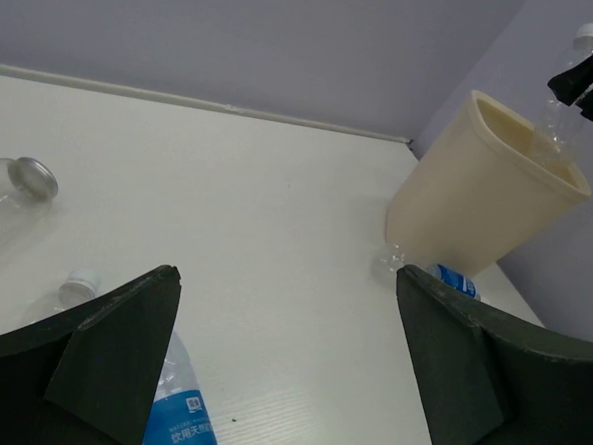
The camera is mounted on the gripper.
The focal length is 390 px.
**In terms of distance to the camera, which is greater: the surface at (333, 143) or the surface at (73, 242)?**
surface at (333, 143)

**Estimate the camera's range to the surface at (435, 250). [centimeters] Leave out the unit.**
65.3

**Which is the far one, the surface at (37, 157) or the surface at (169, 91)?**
surface at (169, 91)

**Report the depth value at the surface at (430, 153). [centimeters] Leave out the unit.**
65.7

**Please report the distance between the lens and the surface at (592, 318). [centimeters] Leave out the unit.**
73.7

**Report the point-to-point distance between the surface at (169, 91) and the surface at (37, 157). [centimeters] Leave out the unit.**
30.6

